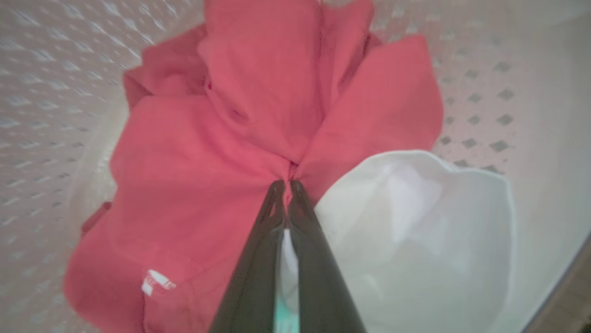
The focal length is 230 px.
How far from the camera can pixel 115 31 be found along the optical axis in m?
0.12

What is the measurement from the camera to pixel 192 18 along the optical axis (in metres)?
0.15

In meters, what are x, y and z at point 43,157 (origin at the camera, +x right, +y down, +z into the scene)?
(-0.150, -0.001, 0.128)

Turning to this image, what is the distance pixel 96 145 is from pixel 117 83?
0.05 meters

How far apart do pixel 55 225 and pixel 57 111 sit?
3.41 inches

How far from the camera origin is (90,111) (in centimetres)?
14.0

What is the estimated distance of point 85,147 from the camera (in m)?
0.15

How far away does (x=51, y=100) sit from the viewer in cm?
11.6

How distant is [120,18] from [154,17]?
0.061 feet

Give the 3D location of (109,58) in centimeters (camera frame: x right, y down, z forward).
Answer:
(-10.9, -6.0, 12.9)

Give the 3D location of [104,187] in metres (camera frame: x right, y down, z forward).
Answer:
(-0.144, 0.022, 0.167)

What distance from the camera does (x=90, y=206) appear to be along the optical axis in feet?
0.54

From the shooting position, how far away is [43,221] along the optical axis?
0.14 meters

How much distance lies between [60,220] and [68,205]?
0.041 ft

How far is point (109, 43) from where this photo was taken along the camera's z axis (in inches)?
4.88

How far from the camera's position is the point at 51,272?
146 millimetres
